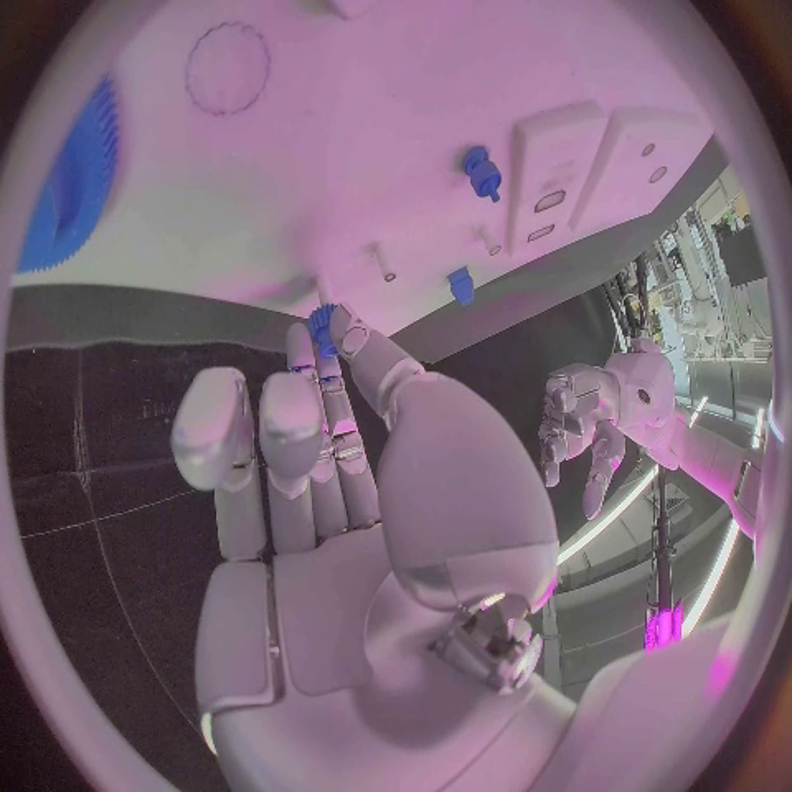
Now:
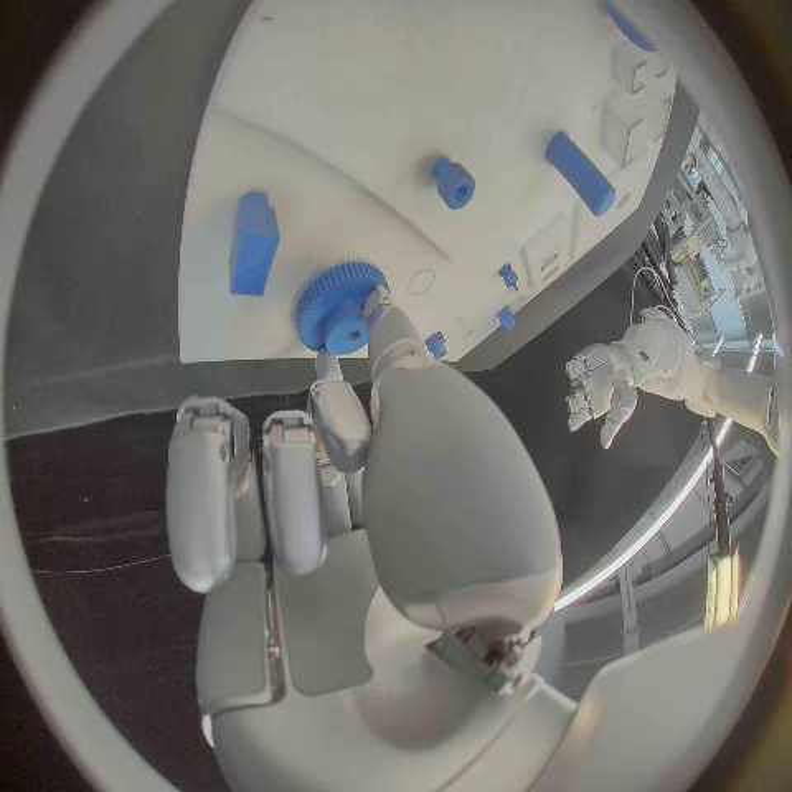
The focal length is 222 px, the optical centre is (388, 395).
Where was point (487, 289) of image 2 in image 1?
[438, 200]
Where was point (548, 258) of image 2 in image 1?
[554, 191]
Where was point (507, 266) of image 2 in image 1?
[484, 153]
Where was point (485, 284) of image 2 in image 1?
[435, 183]
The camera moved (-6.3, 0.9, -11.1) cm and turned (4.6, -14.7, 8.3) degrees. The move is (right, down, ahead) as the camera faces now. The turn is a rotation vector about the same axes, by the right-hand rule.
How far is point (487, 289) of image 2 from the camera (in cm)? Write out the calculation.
In image 1: (438, 200)
Lens distortion: too large to triangulate
Depth ≈ 20.8 cm
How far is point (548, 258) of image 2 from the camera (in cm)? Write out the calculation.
In image 1: (554, 191)
Lens distortion: too large to triangulate
Depth ≈ 18.4 cm
